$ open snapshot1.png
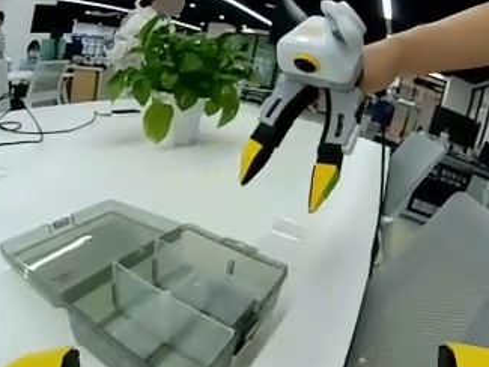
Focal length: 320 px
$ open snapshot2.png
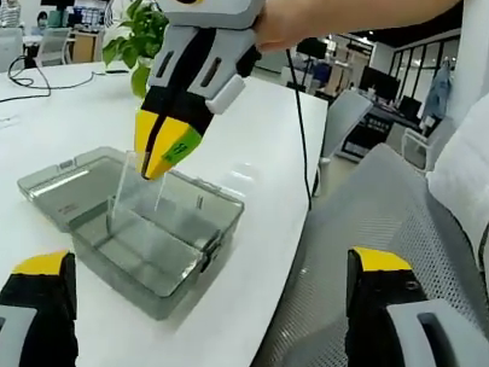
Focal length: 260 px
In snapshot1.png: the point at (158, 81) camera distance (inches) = 27.2
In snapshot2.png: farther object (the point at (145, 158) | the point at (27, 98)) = point at (27, 98)
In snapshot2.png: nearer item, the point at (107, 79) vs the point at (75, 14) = point at (107, 79)
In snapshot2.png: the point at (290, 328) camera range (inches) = 8.8
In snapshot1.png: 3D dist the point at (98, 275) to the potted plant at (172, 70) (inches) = 22.5
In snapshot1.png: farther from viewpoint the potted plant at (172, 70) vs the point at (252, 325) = potted plant at (172, 70)
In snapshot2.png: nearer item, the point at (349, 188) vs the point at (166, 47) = point at (166, 47)
